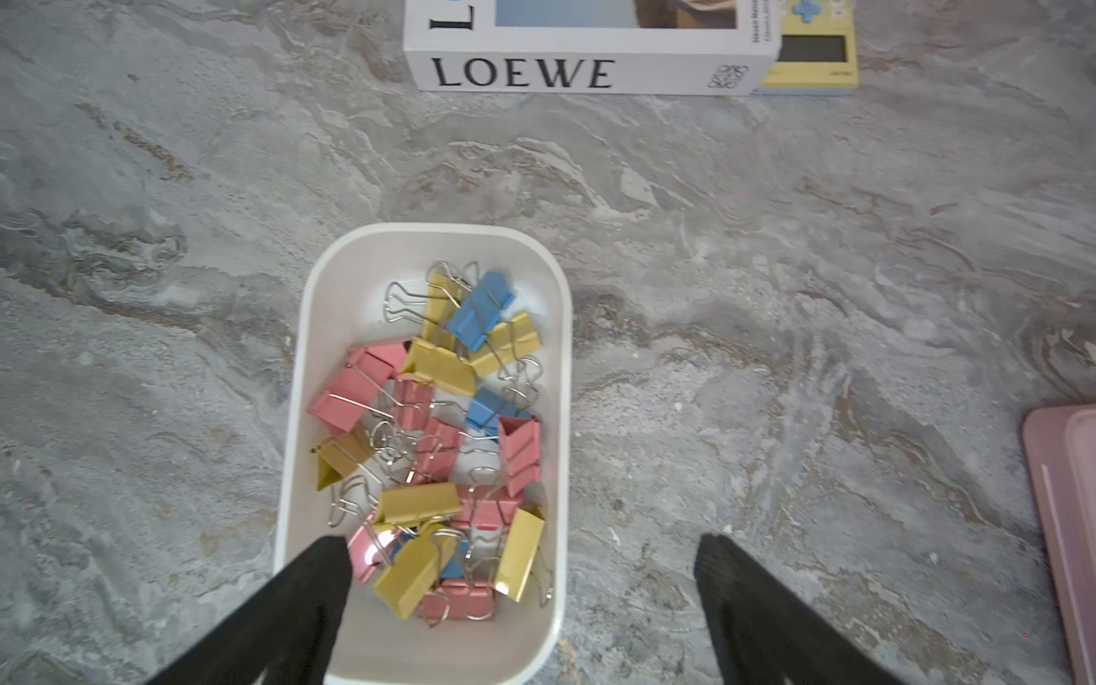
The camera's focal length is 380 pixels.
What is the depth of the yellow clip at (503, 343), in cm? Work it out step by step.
Actual span ~ 5.2 cm
Opposite edges: (469, 361), (535, 328)
Span in pixels = sqrt((535 - 469)**2 + (361 - 328)**2) = 74 px
Depth = focal length * actual span / span in pixels = 380 * 5.2 / 74 = 26.7 cm
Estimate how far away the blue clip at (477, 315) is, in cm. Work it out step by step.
Actual span ~ 5.4 cm
Opposite edges: (459, 340), (505, 279)
Span in pixels = sqrt((505 - 459)**2 + (340 - 279)**2) = 76 px
Depth = focal length * actual span / span in pixels = 380 * 5.4 / 76 = 27.0 cm
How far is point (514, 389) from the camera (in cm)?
28.4
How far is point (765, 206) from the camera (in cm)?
30.4
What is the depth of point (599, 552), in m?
0.273
